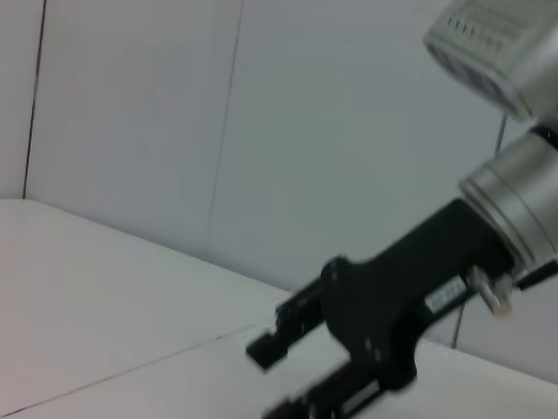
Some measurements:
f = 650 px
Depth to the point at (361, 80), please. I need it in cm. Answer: It's about 84.4cm away.
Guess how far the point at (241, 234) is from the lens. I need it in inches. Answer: Its depth is about 37.3in.
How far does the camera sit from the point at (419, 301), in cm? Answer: I'd estimate 37.7cm.
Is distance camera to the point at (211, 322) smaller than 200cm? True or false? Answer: True.
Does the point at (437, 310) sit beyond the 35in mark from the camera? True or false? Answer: False.
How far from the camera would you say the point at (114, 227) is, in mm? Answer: I'd say 1065mm.
